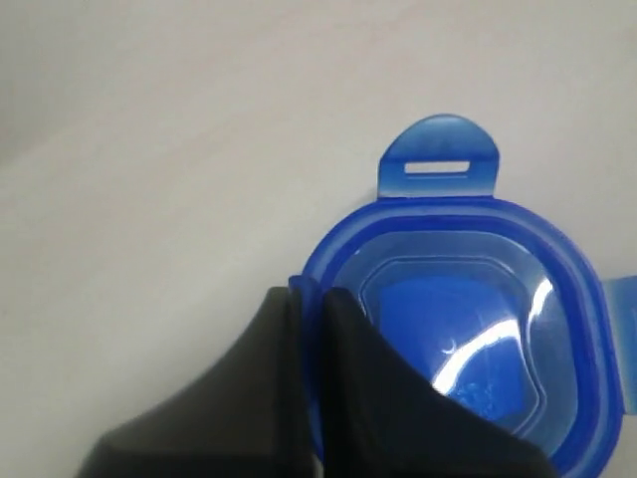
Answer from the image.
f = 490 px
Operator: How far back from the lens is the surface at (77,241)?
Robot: The depth is 17.8 cm.
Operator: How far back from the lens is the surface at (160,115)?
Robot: The depth is 18.8 cm.
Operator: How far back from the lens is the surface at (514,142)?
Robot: The depth is 18.1 cm.
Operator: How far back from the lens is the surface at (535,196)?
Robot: The depth is 17.6 cm.
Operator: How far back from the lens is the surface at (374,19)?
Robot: The depth is 19.5 cm.
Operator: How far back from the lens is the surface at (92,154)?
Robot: The depth is 18.5 cm.
